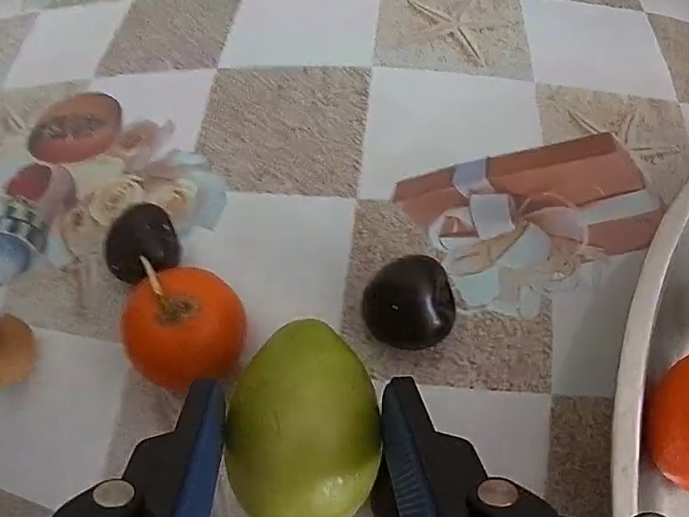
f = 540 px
(1) For someone standing opposite the camera and facing it, is the large green pear-like fruit near (x=302, y=413) to their right or left of the dark fruit near (x=410, y=306)?
Solution: right
(2) A mislabeled point sits on the large green pear-like fruit near (x=302, y=413) although it was supposed to mark the dark fruit near (x=410, y=306). Is the mistake an offset to the right or left?
Solution: left
